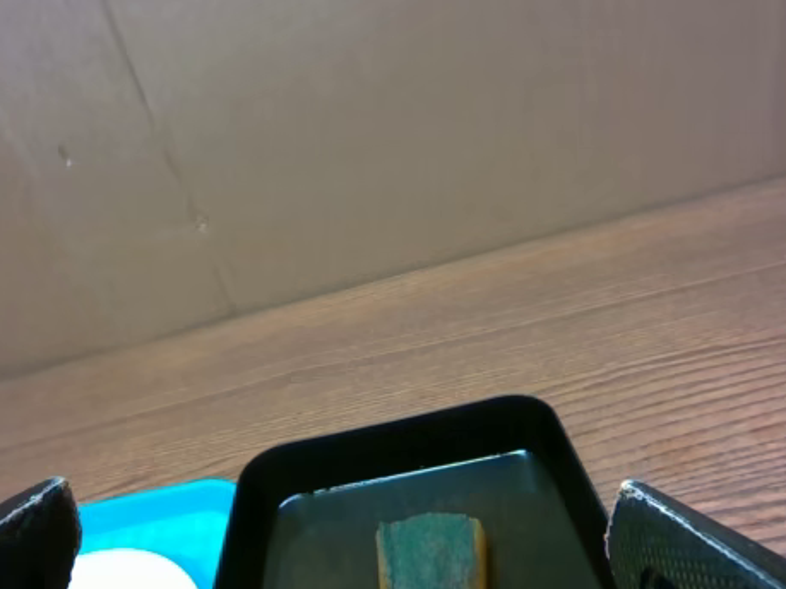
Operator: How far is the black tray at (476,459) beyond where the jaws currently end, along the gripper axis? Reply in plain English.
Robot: 19.7 centimeters from the fingertips.
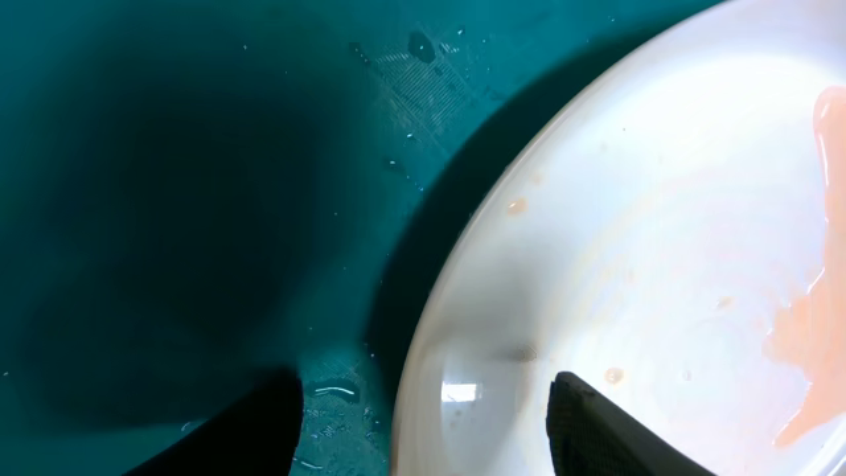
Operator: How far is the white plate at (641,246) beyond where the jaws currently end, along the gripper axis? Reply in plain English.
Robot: 2.3 centimeters from the fingertips.
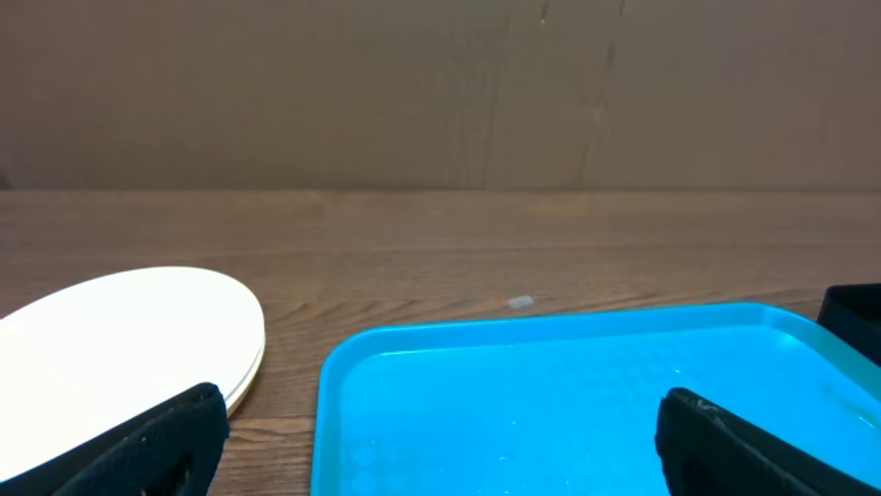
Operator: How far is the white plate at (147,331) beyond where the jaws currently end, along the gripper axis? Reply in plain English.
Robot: 21.0 centimeters from the fingertips.
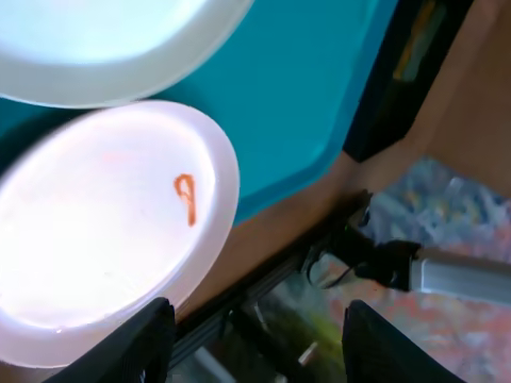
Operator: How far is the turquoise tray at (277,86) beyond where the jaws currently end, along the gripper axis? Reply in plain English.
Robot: 23.0 centimeters from the fingertips.
